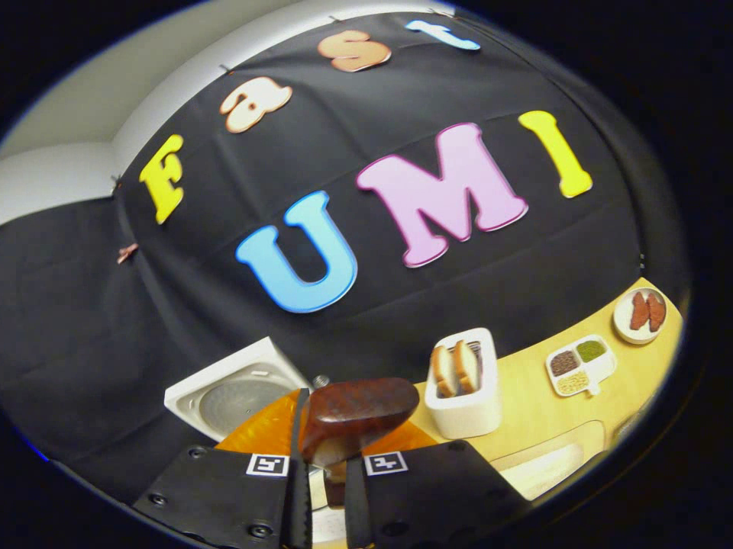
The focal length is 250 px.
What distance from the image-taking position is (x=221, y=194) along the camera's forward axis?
551 mm

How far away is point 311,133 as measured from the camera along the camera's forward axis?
1.675 ft

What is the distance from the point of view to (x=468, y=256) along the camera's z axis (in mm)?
567

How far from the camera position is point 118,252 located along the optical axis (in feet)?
1.864

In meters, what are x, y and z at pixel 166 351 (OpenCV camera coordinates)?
(-0.782, 0.356, 0.681)

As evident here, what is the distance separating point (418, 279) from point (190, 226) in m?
0.675

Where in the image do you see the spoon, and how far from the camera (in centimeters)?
(360, 415), 6.0 centimeters

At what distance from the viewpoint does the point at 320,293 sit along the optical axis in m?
0.635

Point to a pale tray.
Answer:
[550, 461]

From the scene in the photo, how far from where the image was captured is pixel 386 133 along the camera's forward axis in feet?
1.655

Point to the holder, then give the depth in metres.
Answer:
(467, 381), 0.331 metres

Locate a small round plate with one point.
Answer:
[642,313]

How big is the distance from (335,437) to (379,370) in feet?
2.266

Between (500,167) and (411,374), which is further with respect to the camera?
(411,374)

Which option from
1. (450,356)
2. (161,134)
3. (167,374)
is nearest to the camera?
(450,356)

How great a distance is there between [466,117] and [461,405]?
2.301ft

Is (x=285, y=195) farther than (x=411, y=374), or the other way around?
(x=411, y=374)

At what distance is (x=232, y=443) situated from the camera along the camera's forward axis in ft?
0.213

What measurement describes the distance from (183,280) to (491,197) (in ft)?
3.035

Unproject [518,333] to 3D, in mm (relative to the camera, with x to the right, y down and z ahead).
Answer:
(454, 185, 592)

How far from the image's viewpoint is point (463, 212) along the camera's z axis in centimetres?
53.8

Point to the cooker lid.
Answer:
[237,396]
